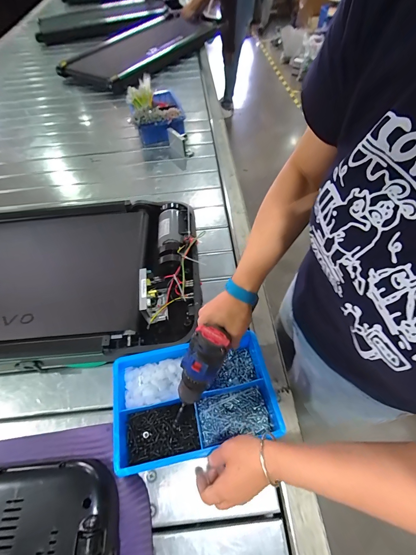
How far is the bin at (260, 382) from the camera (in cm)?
52.8
